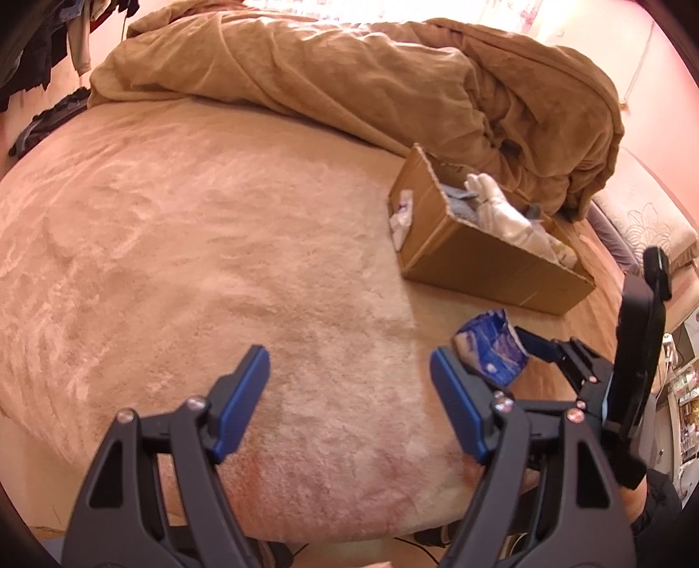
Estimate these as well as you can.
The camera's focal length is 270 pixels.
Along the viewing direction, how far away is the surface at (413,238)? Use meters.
0.201 m
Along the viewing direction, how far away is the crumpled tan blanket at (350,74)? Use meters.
0.302 m
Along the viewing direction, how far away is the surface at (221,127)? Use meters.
0.287 m
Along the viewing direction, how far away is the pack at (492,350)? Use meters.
0.172 m
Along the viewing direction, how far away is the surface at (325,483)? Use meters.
0.112 m
